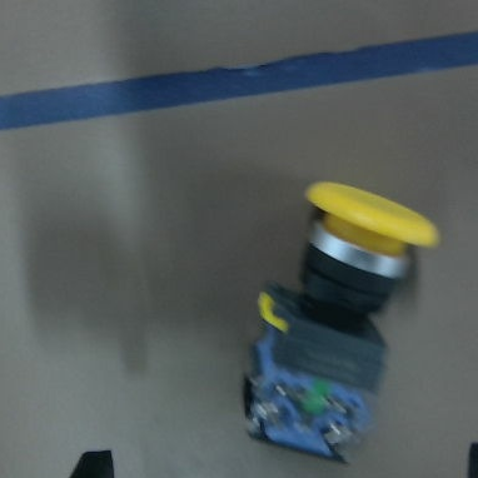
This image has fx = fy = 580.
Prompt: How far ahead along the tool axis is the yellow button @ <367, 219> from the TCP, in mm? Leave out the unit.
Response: 10

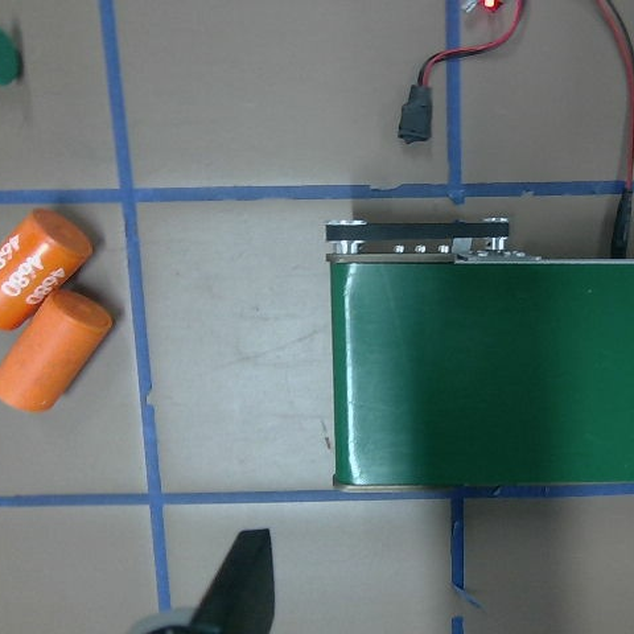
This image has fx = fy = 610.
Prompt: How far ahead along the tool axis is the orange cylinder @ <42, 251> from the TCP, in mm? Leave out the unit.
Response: 262

